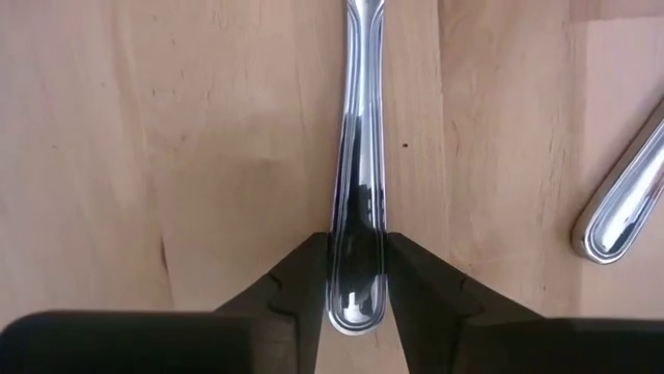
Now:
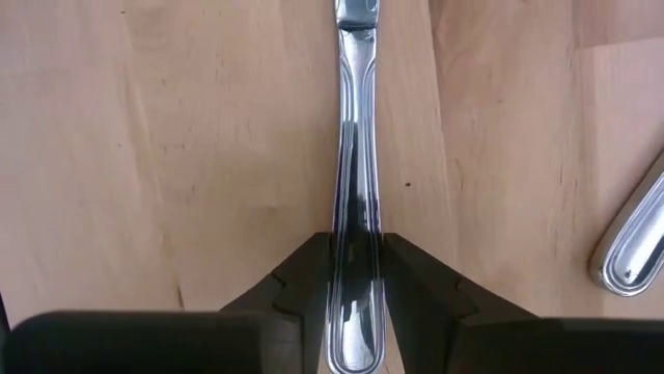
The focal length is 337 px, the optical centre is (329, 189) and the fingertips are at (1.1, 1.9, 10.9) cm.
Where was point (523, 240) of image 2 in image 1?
[512, 207]
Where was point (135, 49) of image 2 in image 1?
out of view
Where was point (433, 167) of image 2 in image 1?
[430, 129]
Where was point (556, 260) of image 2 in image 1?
[541, 228]
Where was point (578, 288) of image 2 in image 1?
[560, 257]
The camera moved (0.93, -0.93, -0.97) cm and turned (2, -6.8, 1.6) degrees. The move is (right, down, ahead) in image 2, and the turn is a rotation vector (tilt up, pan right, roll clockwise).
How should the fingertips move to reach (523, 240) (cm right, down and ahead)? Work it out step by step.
Match in image 1: (512, 207)
Lens distortion: small
Without the rotation = (512, 207) rotated by (-2, 6.8, -1.6) degrees = (569, 215)
Disparity in x = 569 - 523 = 46 px
Pixels from centre = 569 - 329 = 240 px
Depth = (focal length × move right - pixels from centre × move ahead) / disparity = (337 × 0.93 - 240 × (-0.97)) / 46 = (313.41 - (-232.8)) / 46 = 546.21 / 46 = 11.9 cm
Right of the camera = (x - centre x) × depth / focal length = (523 - 329) × 11.9 / 337 = 6.9 cm
Down from the camera = (y - centre y) × depth / focal length = (240 - 189) × 11.9 / 337 = 1.8 cm
From the fingertips = (right, down, depth) - fingertips = (6.9, 1.8, 11.9) - (1.1, 1.9, 10.9) = (5.8, -0.1, 1.0) cm
Between the fingers? no
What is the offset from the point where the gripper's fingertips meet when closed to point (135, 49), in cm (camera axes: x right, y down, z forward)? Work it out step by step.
Match in image 1: out of view, so can't triangulate
Depth by eye ≈ 10.6 cm
Right of the camera = (x - centre x) × depth / focal length = (135 - 329) × 10.6 / 337 = -6.1 cm
Down from the camera = (y - centre y) × depth / focal length = (49 - 189) × 10.6 / 337 = -4.4 cm
From the fingertips = (right, down, depth) - fingertips = (-6.1, -4.4, 10.6) - (1.1, 1.9, 10.9) = (-7.2, -6.3, -0.3) cm
Between the fingers? no
